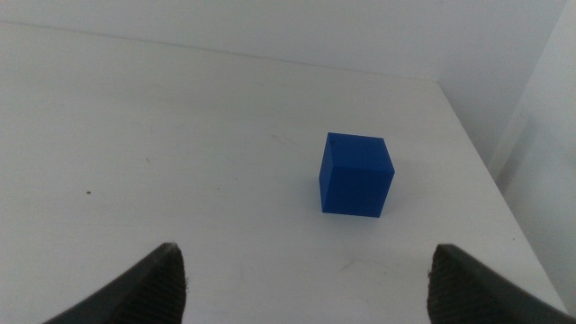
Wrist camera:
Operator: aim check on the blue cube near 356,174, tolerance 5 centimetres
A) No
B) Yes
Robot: A
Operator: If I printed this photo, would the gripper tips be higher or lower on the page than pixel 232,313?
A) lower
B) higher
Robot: B
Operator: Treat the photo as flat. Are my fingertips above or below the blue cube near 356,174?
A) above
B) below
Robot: B
